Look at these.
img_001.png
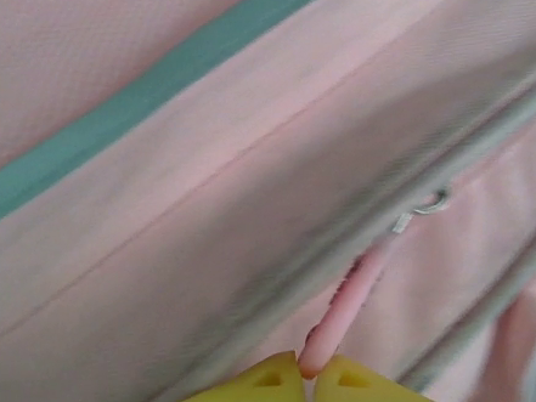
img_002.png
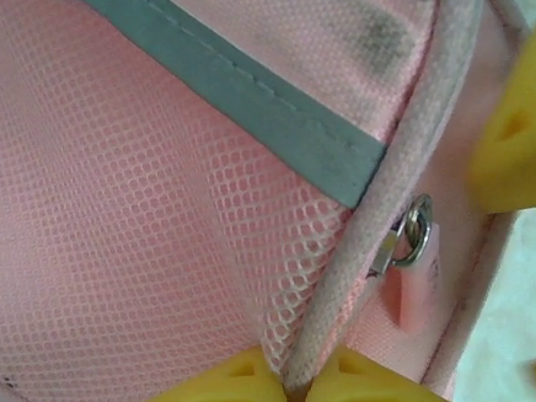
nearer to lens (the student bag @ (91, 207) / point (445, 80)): point (445, 80)
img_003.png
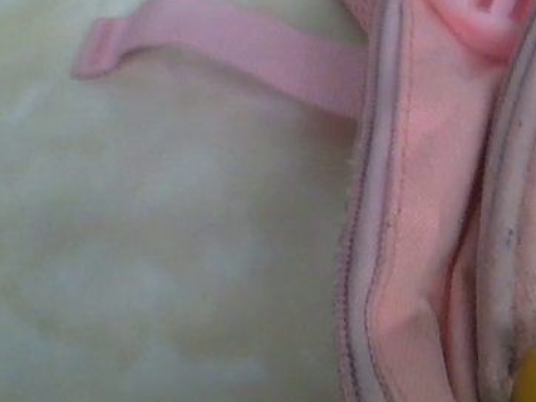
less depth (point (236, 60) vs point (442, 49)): point (442, 49)
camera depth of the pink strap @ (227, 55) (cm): 19.4
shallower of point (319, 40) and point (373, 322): point (373, 322)
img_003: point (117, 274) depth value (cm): 16.7
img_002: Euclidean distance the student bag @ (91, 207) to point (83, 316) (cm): 2.4
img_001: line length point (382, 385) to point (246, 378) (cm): 2.3
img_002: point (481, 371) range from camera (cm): 25.2
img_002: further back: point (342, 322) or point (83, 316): point (83, 316)
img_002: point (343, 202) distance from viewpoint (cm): 7.1
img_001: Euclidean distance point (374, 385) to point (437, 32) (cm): 8.0
